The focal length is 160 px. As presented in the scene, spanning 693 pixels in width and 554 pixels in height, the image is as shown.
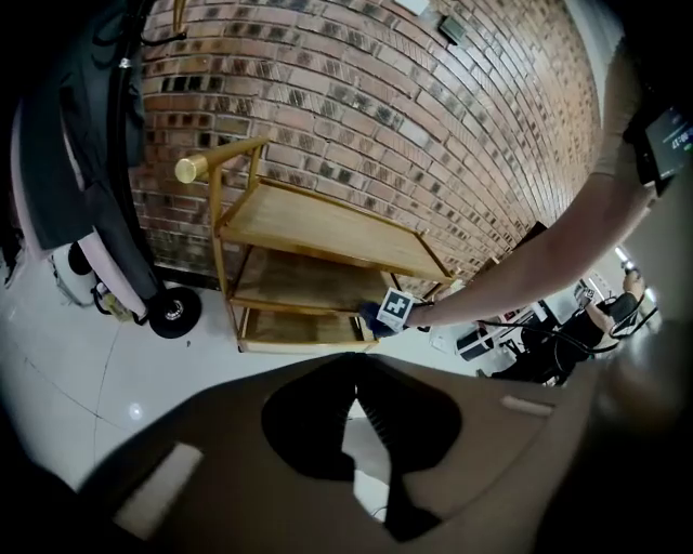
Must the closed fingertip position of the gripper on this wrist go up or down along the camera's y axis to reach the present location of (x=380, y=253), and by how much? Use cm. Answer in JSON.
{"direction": "up", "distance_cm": 11.4}

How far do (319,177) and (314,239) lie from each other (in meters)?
0.309

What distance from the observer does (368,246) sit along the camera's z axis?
0.437 meters

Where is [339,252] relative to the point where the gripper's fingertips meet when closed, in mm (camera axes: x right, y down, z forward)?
(-31, -104, 236)

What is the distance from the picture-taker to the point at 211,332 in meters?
0.646

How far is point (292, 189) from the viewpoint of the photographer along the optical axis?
0.463m

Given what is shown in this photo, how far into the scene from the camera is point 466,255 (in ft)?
3.241

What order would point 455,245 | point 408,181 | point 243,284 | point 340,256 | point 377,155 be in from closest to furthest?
point 340,256 < point 243,284 < point 377,155 < point 408,181 < point 455,245

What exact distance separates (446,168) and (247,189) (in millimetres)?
718

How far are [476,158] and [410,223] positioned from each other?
42.5 centimetres

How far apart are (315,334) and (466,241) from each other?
1.061m

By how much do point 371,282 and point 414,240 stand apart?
0.804ft

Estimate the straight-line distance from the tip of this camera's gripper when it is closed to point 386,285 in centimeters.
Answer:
61.9

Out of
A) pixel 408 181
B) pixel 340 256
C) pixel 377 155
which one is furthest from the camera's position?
pixel 408 181

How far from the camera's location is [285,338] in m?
0.770

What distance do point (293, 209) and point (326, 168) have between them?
8.66 inches

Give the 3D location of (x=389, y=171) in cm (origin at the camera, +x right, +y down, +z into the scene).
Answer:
(14.4, -38.6, 53.3)

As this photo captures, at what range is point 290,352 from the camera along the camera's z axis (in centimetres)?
72.5

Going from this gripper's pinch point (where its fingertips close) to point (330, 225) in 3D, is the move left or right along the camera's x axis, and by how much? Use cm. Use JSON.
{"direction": "left", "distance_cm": 6.0}

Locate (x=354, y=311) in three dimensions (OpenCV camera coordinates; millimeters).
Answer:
(15, 116, 531)

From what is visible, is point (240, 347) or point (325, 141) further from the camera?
point (240, 347)

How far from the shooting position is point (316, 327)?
893mm

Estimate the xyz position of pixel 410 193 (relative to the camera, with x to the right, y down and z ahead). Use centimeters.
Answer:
(25.1, -34.3, 60.9)

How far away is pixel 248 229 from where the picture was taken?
27.9 centimetres

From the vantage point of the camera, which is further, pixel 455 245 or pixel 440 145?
pixel 455 245

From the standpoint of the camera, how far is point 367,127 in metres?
0.409

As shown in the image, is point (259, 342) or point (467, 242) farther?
point (467, 242)
